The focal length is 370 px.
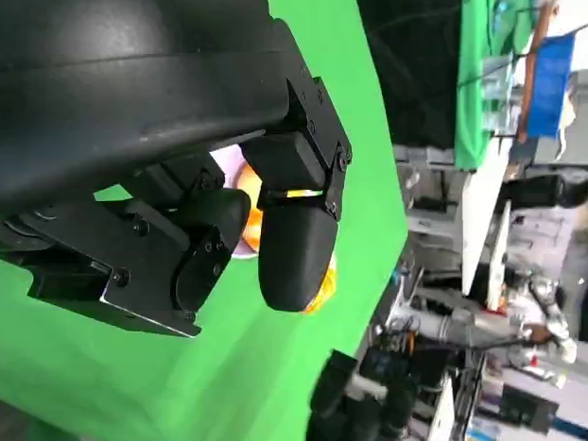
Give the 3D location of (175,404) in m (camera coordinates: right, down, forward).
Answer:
(-0.111, 0.173, 0.345)

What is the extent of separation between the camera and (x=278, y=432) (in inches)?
19.78

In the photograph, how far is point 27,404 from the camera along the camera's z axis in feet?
0.80

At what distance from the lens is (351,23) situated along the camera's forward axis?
0.51 meters

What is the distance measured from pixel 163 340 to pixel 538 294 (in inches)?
103.83

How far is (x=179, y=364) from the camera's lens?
34.3 centimetres

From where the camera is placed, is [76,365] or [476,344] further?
[476,344]

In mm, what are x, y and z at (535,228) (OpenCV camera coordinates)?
(3204, 113, 4879)

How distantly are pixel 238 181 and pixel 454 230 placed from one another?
1.19 metres

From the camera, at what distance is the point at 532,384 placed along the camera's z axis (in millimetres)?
2894

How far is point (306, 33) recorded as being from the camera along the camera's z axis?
0.43 m

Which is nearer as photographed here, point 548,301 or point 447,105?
point 447,105

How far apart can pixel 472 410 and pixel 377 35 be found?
9.476 feet

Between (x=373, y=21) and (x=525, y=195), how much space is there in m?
2.34

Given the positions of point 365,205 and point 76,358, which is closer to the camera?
point 76,358

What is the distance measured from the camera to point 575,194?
2.51 metres

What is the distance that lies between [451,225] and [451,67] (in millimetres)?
695

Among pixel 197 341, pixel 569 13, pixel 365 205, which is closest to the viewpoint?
pixel 197 341

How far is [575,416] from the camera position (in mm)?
2894

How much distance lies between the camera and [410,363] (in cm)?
281.9

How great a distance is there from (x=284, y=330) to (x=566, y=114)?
888 mm

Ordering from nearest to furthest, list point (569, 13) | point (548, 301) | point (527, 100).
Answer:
point (527, 100) < point (569, 13) < point (548, 301)

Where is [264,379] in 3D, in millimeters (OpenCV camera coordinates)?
(-37, 197, 459)
